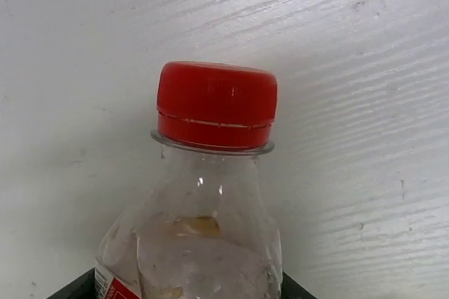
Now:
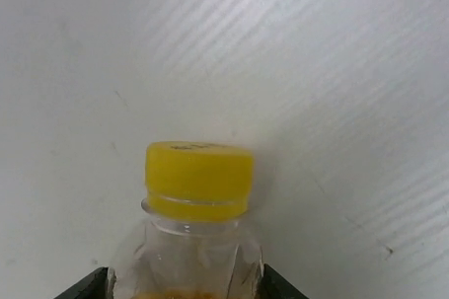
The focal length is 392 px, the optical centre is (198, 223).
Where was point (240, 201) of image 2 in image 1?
moved
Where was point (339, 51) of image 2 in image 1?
out of view
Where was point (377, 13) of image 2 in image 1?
out of view
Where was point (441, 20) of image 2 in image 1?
out of view
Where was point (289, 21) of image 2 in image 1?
out of view
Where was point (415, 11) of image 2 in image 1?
out of view
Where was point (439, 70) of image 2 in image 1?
out of view
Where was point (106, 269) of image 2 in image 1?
on the gripper
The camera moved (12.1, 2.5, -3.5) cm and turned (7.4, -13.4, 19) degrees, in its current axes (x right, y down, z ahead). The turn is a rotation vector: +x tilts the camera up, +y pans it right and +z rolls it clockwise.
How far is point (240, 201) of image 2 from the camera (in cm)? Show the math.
In image 1: it moved, so can't triangulate
Depth ≈ 11.8 cm
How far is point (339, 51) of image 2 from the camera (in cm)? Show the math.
In image 1: out of view, so can't triangulate
Depth ≈ 12.6 cm
